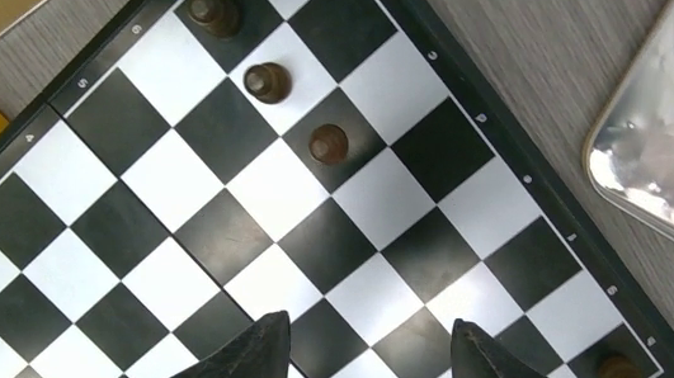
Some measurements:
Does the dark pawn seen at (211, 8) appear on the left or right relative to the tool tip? Left
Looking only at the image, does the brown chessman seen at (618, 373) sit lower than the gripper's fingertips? Yes
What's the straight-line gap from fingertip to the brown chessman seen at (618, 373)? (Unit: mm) Approximately 146 millimeters
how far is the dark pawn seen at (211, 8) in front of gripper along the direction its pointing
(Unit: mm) Approximately 110 millimeters
